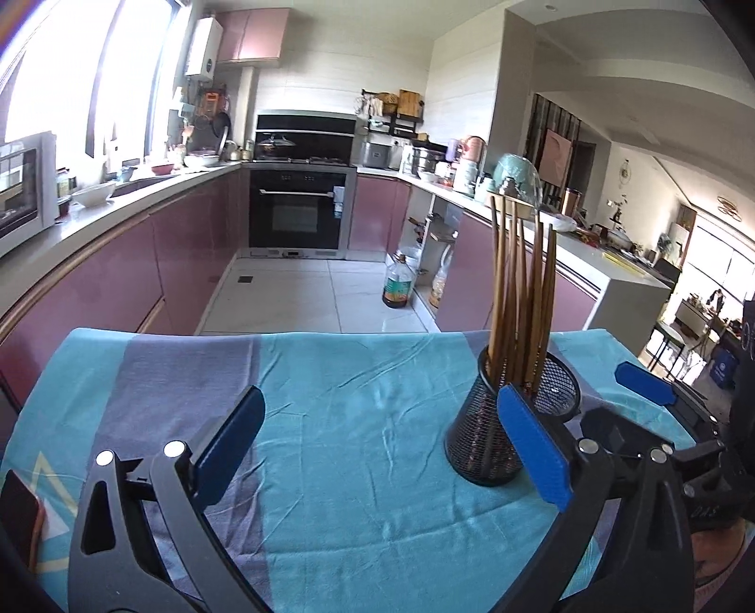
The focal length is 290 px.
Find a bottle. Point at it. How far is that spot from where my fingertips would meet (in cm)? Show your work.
Where the fingertips would meet: pixel (378, 379), depth ≈ 13.1 cm
Bottle: pixel (399, 277), depth ≈ 175.2 cm
Ahead = object depth - fingertip depth = 175.2 - 13.1 = 162.1 cm
Right of the fingertips ≈ 12.8 cm
Down from the fingertips ≈ -19.0 cm
Straight-line distance = √(ahead² + right² + down²) = √(162.1² + 12.8² + (-19.0)²) = 163.7 cm
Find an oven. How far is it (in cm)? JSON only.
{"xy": [300, 205], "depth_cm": 205.6}
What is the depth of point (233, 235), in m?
1.948
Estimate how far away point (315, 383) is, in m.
0.269
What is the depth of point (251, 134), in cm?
206.5
